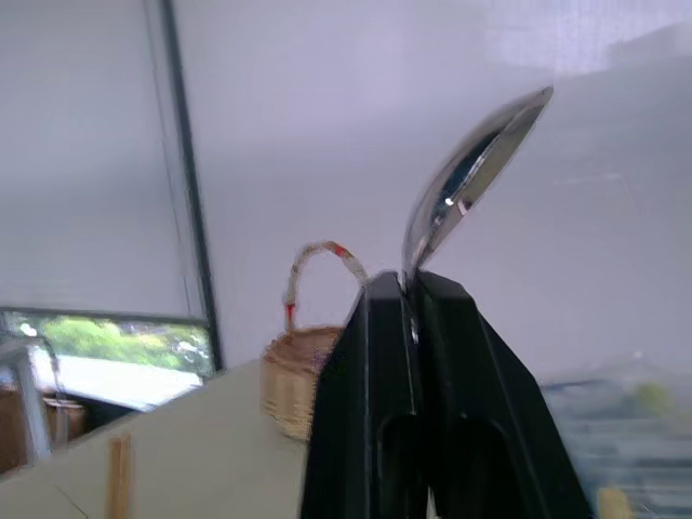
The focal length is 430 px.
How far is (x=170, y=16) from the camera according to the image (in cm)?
96.9

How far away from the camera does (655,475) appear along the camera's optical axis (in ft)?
0.989

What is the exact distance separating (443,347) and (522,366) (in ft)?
0.045

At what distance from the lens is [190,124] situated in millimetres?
1019

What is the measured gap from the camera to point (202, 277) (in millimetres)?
1117

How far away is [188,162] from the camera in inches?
41.28

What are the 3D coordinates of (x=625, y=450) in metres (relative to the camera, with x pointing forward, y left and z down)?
(0.323, -0.219, 0.146)

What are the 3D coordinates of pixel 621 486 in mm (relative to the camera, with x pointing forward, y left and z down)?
(299, -200, 161)

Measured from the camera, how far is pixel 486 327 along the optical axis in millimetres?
71

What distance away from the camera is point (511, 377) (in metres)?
0.065

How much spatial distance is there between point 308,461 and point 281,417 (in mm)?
541

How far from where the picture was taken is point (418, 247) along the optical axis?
0.289 ft

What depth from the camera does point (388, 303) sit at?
7.7cm

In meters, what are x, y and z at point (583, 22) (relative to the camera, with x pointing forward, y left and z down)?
(0.601, -0.348, -0.341)
